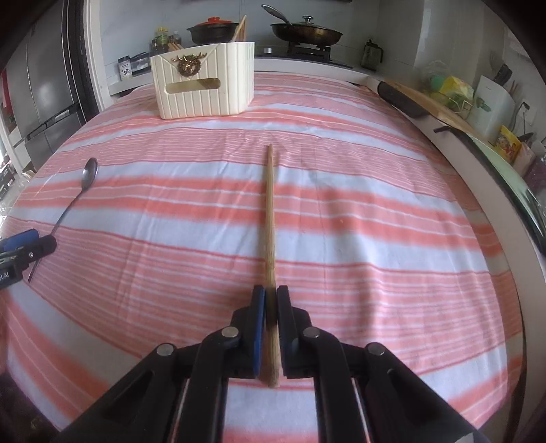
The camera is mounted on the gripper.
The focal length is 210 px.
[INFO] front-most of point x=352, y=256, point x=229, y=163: Point x=352, y=256.
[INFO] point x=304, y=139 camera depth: 24.6 centimetres.
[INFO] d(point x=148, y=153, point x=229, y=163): 11.9 centimetres.
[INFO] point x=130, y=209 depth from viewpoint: 16.5 centimetres.
